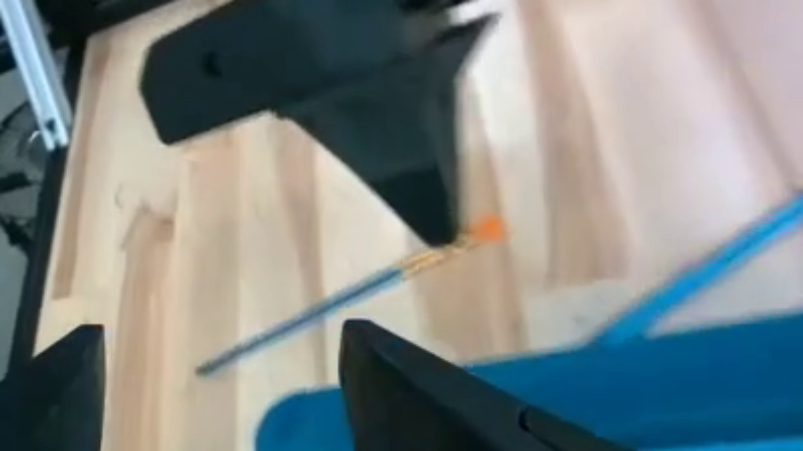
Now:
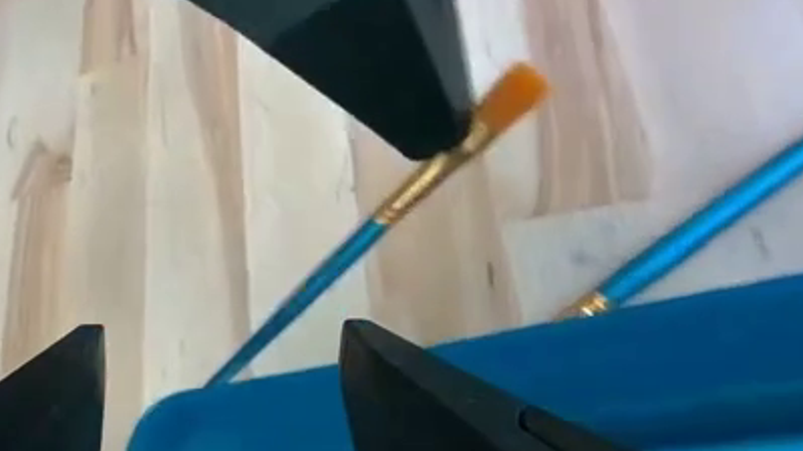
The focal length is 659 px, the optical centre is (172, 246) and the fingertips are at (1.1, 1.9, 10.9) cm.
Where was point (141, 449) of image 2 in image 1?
[269, 440]
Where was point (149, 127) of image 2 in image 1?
[242, 204]
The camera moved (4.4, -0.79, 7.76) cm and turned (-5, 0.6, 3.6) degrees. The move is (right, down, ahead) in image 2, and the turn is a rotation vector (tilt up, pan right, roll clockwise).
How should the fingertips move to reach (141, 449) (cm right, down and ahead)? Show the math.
Same point in image 1: (269, 440)
Lens distortion: small
Without the rotation = (269, 440) rotated by (5, -0.6, -3.6) degrees = (270, 373)
Parallax in x = 270 − 141 = 129 px
Pixels from centre = 270 − 172 = 98 px
Depth = (focal length × move right − pixels from centre × move ahead) / parallax = (659 × 4.4 − 98 × 7.76) / 129 = (2899.6 − 760.48) / 129 = 2139.12 / 129 = 16.6 cm
Right of the camera = (x − centre x) × depth / focal length = (141 − 172) × 16.6 / 659 = -0.8 cm
Down from the camera = (y − centre y) × depth / focal length = (449 − 246) × 16.6 / 659 = 5.1 cm
From the fingertips = (right, down, depth) − fingertips = (-0.8, 5.1, 16.6) − (1.1, 1.9, 10.9) = (-1.9, 3.2, 5.7) cm
Between the fingers? no
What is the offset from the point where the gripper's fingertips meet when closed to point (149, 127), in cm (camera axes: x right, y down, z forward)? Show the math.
Same point in image 1: (242, 204)
Lens distortion: small
Without the rotation = (242, 204) rotated by (5, -0.6, -3.6) degrees = (231, 142)
Parallax in x = 231 − 149 = 82 px
Pixels from centre = 231 − 172 = 59 px
Depth = (focal length × move right − pixels from centre × move ahead) / parallax = (659 × 4.4 − 59 × 7.76) / 82 = (2899.6 − 457.84) / 82 = 2441.76 / 82 = 29.8 cm
Right of the camera = (x − centre x) × depth / focal length = (149 − 172) × 29.8 / 659 = -1.0 cm
Down from the camera = (y − centre y) × depth / focal length = (127 − 246) × 29.8 / 659 = -5.4 cm
From the fingertips = (right, down, depth) − fingertips = (-1.0, -5.4, 29.8) − (1.1, 1.9, 10.9) = (-2.1, -7.3, 18.9) cm
Between the fingers? no
